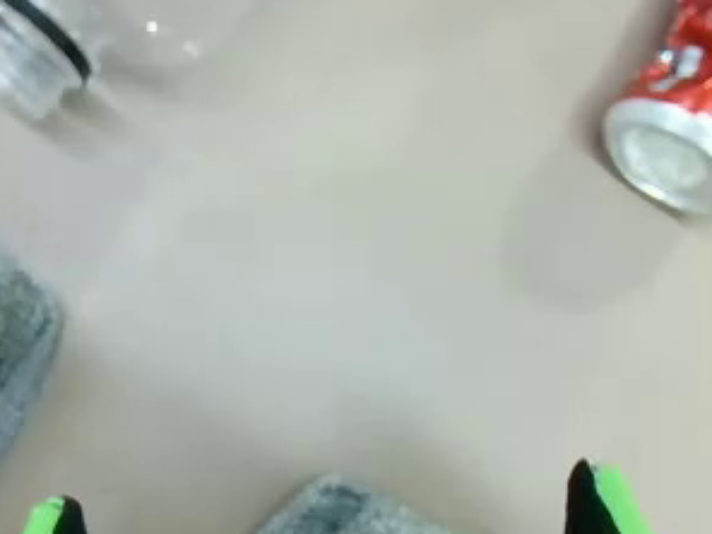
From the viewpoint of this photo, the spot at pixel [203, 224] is 25.3cm away.
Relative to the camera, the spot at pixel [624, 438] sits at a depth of 27.0cm.
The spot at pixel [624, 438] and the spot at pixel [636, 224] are 6.9cm apart.
